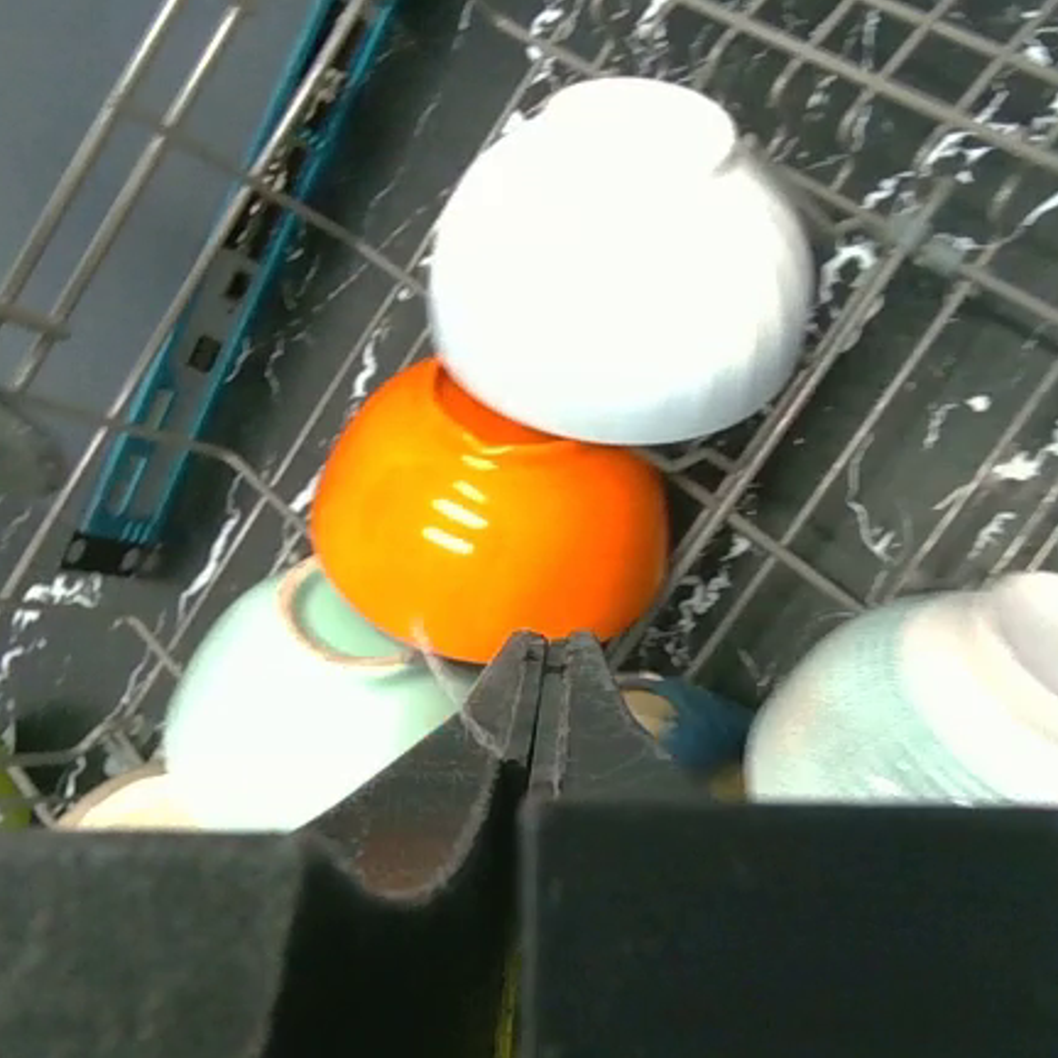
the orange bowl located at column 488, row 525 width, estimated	70 millimeters.
